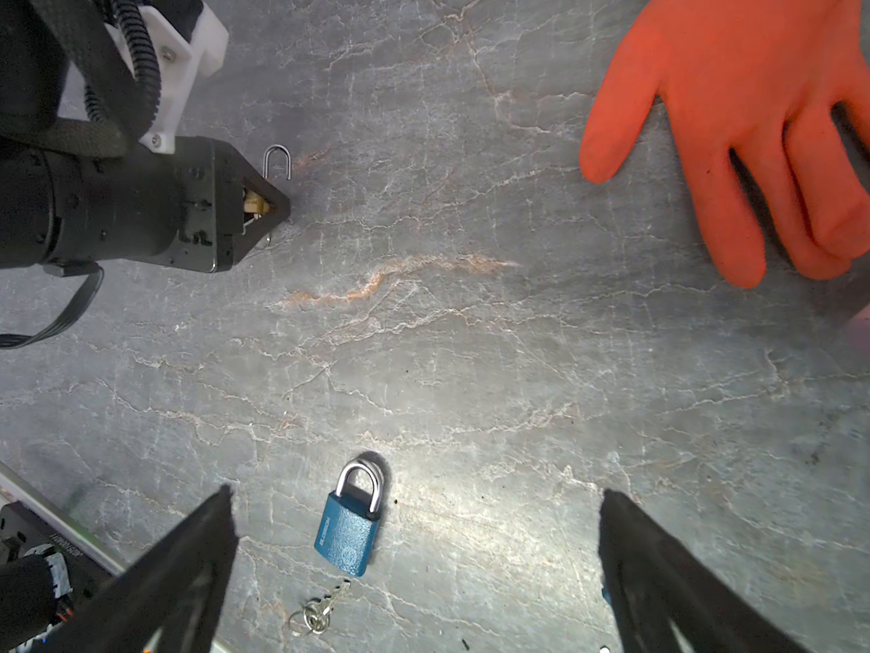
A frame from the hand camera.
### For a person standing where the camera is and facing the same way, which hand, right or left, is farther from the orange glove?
left

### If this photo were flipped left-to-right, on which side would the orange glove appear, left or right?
left

